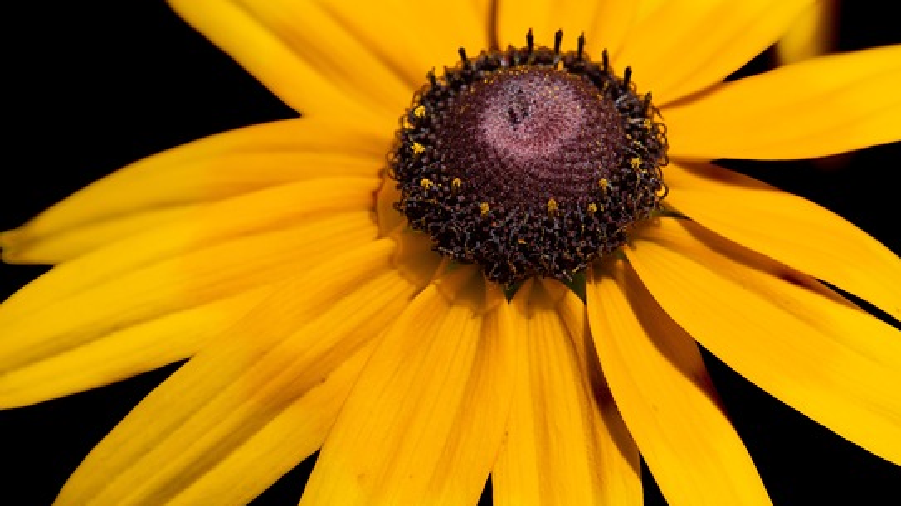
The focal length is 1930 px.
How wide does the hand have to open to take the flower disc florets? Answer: Just about 1.7cm.
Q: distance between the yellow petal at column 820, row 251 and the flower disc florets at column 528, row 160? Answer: Best guess: 1.9cm.
